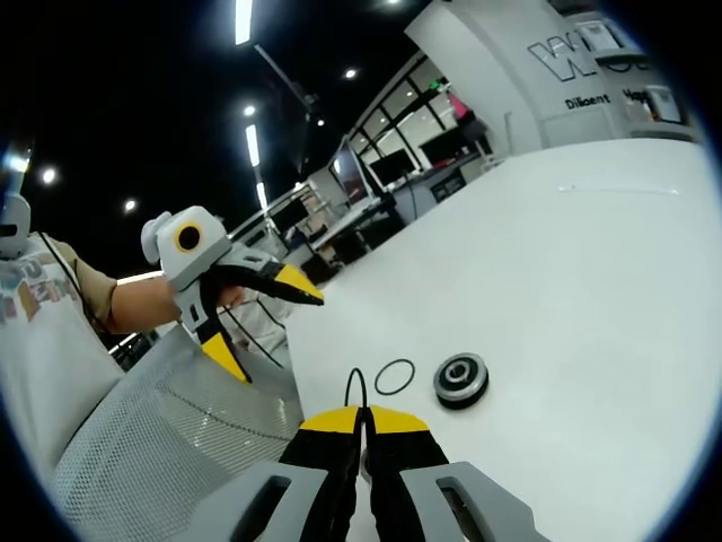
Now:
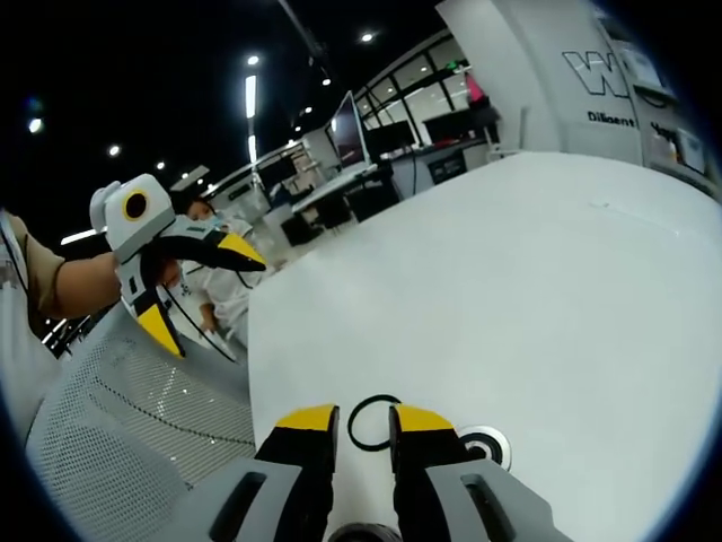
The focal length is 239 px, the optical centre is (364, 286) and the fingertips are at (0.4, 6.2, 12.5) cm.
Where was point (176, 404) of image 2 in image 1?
[236, 409]
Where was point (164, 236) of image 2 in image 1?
[221, 264]
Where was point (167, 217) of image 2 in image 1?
[223, 245]
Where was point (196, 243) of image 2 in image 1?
[253, 275]
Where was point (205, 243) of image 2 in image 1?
[262, 275]
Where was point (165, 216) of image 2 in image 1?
[220, 244]
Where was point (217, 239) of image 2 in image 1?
[273, 272]
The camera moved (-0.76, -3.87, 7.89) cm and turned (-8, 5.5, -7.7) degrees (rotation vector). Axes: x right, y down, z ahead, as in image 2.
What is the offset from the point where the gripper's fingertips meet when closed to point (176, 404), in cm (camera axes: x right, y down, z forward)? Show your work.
Match in image 1: (236, 409)
Lens distortion: too large to triangulate
Depth by eye ≈ 18.7 cm
Right of the camera ≈ -21.7 cm
Down from the camera ≈ 13.7 cm
Offset = (right, down, depth) - fingertips = (-21.7, 13.7, 18.7) - (0.4, 6.2, 12.5) = (-22.1, 7.5, 6.2) cm
If I closed now, would that point be between the fingertips? no
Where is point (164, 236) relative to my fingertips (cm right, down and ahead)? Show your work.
Match in image 1: (221, 264)
Lens distortion: too large to triangulate
Depth by eye ≈ 16.5 cm
Right of the camera ≈ -19.1 cm
Down from the camera ≈ -4.7 cm
Offset = (right, down, depth) - fingertips = (-19.1, -4.7, 16.5) - (0.4, 6.2, 12.5) = (-19.5, -10.9, 4.0) cm
If I closed now, would that point be between the fingertips? no
